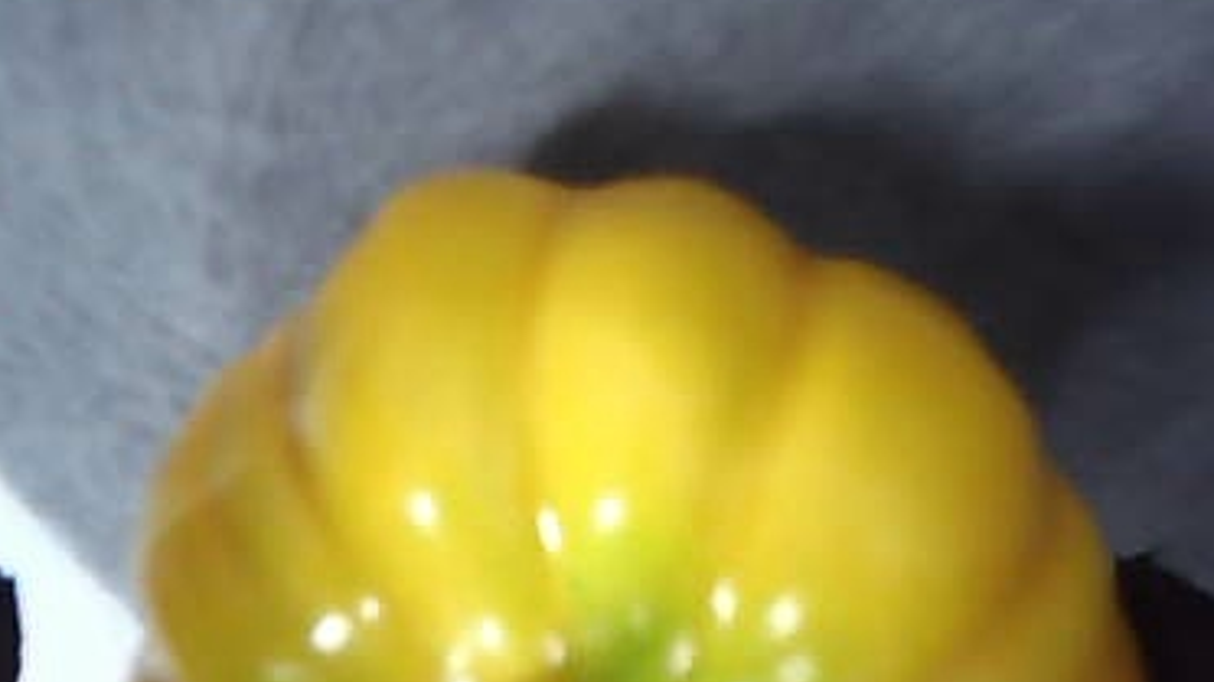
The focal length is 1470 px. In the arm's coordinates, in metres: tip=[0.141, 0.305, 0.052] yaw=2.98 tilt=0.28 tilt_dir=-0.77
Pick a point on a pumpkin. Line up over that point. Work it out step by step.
Pumpkin: at (634, 595)
Spot straight below the gripper: (573, 613)
Gap right in the image ≈ 0.009 m
Gap up in the image ≈ 0.015 m
Image right, in the arm's axes = (cos(yaw), sin(yaw)) = (cos(2.98), sin(2.98)) = (-0.987, 0.161)
Image up, in the arm's axes = (-sin(yaw), cos(yaw)) = (-0.161, -0.987)
Move = gap right × image right + gap up × image up = 0.009 × (-0.987, 0.161) + 0.015 × (-0.161, -0.987) = (-0.011, -0.013) m
Target = tip + move = (0.141, 0.305) + (-0.011, -0.013) = (0.130, 0.292) m
Length of the move = √((-0.011)² + (-0.013)²) = 0.017 m
Lined up to begin with (within 0.02 m)? 0.017 < 0.02, so yes
